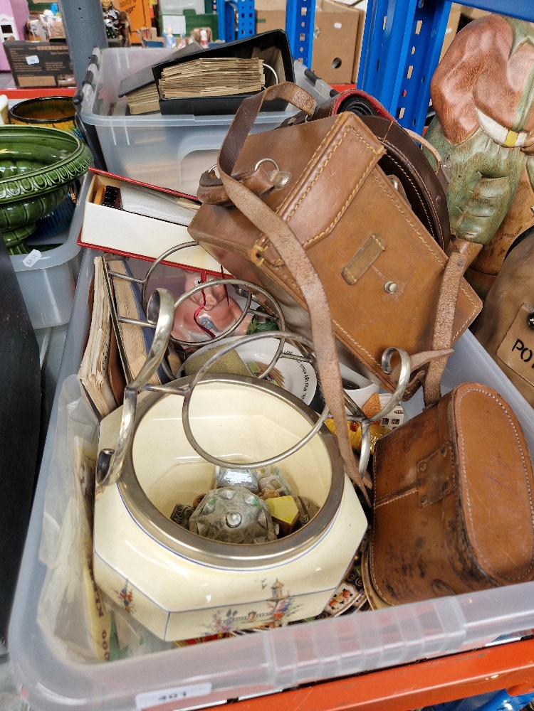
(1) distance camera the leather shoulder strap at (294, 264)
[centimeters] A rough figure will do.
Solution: Roughly 46 cm
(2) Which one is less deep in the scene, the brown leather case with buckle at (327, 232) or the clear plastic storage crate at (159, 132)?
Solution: The brown leather case with buckle
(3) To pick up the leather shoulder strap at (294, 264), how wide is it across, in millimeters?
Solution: Roughly 18 mm
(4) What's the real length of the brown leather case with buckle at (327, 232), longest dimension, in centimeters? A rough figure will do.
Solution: Roughly 26 cm
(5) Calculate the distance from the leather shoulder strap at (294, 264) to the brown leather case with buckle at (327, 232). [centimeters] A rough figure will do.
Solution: Roughly 6 cm
